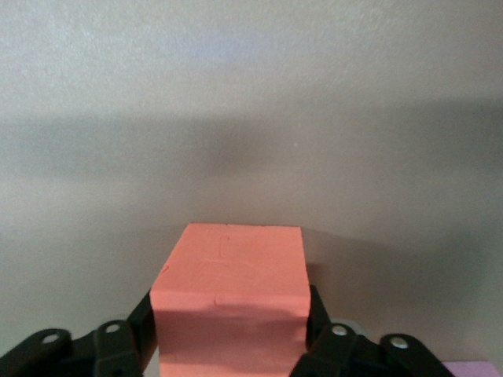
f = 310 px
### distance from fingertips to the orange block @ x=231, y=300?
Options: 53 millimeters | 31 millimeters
53 millimeters

